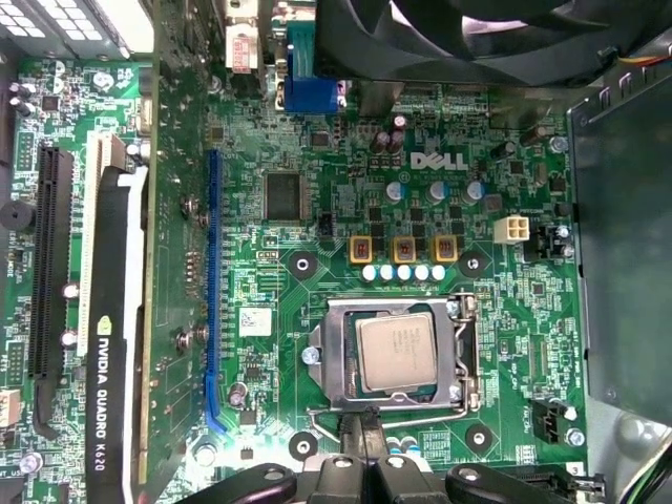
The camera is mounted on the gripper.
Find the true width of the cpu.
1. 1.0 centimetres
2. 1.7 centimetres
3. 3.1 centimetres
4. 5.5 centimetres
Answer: 3.
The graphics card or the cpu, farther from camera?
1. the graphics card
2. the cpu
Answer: 2.
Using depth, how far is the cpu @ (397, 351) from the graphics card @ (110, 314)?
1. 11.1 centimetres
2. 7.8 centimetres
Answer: 1.
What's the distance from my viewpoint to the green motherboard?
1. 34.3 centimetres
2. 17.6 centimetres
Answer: 2.
